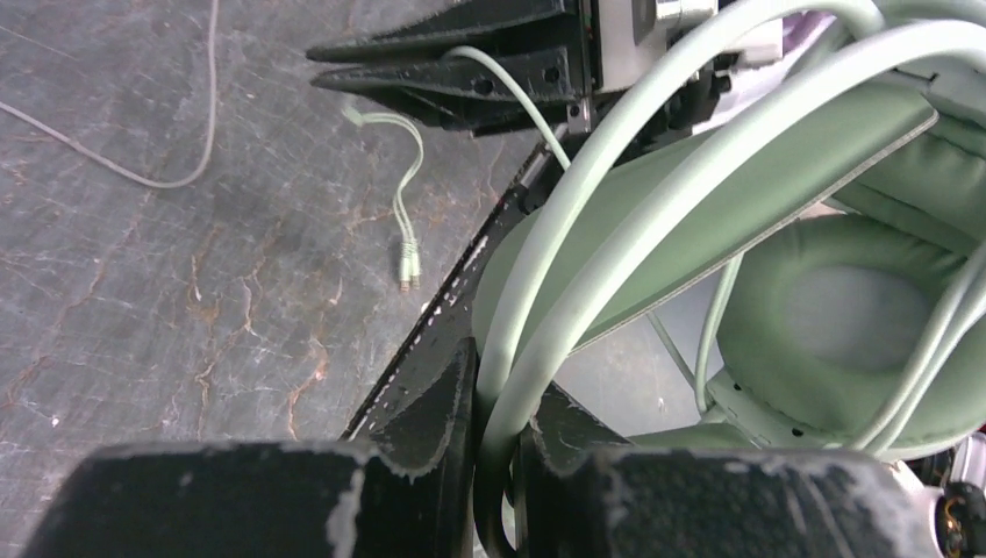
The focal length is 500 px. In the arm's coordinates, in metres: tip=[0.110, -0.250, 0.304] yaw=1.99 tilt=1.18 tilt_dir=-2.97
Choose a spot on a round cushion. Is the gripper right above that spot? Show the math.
Round cushion: at (843, 279)
Spot straight below the gripper: (494, 343)
Offset right in the image ≈ 0.134 m
Offset up in the image ≈ 0.027 m
Image right, in the arm's axes = (cos(yaw), sin(yaw)) = (cos(1.99), sin(1.99)) = (-0.407, 0.913)
Image up, in the arm's axes = (-sin(yaw), cos(yaw)) = (-0.913, -0.407)
Move = offset right * image right + offset up * image up = 0.134 * (-0.407, 0.913) + 0.027 * (-0.913, -0.407) = (-0.079, 0.111) m
New position = tip + move = (0.110, -0.250) + (-0.079, 0.111) = (0.031, -0.139) m
Distance to move = sqrt((-0.079)^2 + 0.111^2) = 0.136 m
Lined up (within 0.02 m)? 0.136 >= 0.02, so no
